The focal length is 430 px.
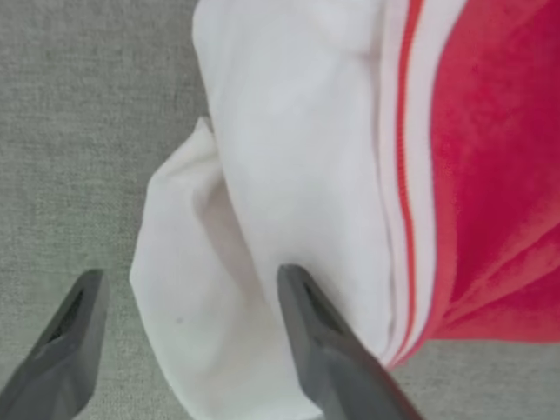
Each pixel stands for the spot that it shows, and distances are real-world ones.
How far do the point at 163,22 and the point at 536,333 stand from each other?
0.430 ft

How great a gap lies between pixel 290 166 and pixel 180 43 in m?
0.047

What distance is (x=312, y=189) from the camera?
0.306 feet

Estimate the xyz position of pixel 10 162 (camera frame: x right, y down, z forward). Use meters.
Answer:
(-0.076, -0.014, 0.110)

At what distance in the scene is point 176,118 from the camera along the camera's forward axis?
0.113m

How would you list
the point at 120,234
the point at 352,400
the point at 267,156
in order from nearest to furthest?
1. the point at 352,400
2. the point at 267,156
3. the point at 120,234

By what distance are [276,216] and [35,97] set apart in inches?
2.91

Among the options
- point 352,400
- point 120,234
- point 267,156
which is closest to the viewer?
point 352,400

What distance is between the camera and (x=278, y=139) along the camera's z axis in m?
0.092

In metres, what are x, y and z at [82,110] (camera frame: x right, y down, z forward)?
(-0.053, -0.027, 0.109)

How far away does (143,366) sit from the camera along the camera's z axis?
13.4 cm

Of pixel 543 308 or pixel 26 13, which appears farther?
pixel 543 308

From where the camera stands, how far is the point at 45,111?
10.8 centimetres

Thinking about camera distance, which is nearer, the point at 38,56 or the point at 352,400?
the point at 352,400

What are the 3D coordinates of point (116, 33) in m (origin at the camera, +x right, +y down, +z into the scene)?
(-0.042, -0.046, 0.106)

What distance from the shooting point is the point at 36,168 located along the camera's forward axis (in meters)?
0.111

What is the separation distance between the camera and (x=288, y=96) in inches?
3.65

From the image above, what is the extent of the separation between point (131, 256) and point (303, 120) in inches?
2.55

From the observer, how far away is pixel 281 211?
9.3 cm

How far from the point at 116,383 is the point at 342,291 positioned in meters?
0.088

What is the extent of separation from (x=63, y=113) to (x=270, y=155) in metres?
0.061

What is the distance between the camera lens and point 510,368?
14.4cm
